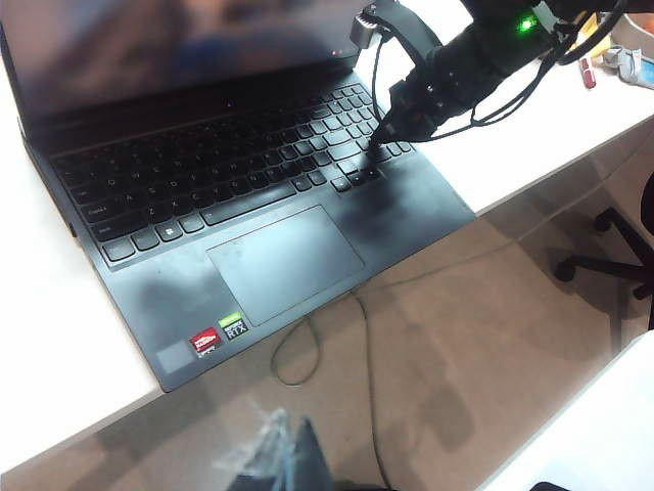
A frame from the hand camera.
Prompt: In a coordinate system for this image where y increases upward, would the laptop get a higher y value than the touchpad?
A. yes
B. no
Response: A.

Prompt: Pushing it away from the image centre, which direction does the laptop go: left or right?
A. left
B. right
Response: A.

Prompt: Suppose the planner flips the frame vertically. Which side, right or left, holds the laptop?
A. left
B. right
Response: A.

